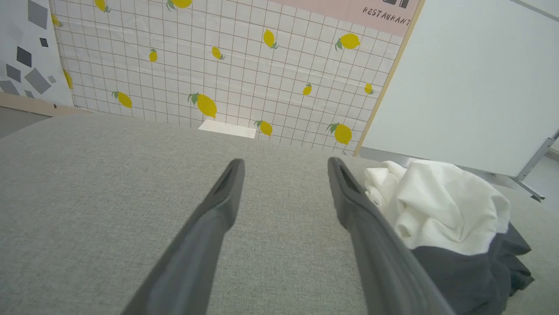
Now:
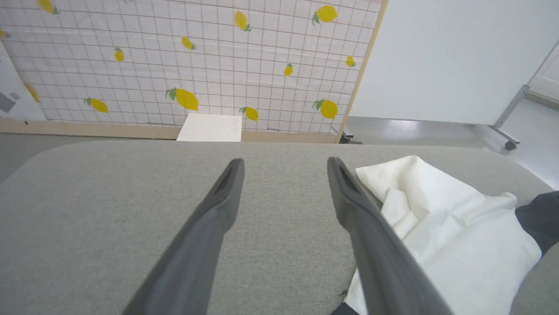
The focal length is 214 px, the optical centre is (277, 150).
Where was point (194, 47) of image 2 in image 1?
[222, 57]
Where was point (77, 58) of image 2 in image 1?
[115, 53]
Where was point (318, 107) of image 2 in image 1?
[332, 131]
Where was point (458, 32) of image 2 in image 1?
[479, 76]
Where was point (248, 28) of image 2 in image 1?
[274, 46]
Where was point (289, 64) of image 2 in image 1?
[308, 84]
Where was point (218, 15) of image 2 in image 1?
[248, 31]
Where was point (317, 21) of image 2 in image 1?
[340, 47]
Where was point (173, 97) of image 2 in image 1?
[194, 101]
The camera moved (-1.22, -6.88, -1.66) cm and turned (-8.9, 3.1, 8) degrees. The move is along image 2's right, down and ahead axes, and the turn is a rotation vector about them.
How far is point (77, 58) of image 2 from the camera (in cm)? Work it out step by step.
Same point in image 1: (115, 53)
Lens distortion: too large to triangulate
Estimated depth: about 69.8 cm
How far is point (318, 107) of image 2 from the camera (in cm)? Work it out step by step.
Same point in image 1: (332, 131)
Lens distortion: small
Corrected for the turn = (332, 131) rotated by (8.9, -3.1, -8) degrees = (316, 90)
Shift in y = 90 - 107 = -17 px
Pixels from centre = 90 - 150 = -60 px
Depth = (focal length * move down - pixels from centre * move ahead) / shift = (214 * (-6.88) - (-60) * (-1.66)) / (-17) = (-1472.32 - 99.6) / (-17) = -1571.92 / (-17) = 92.5 cm
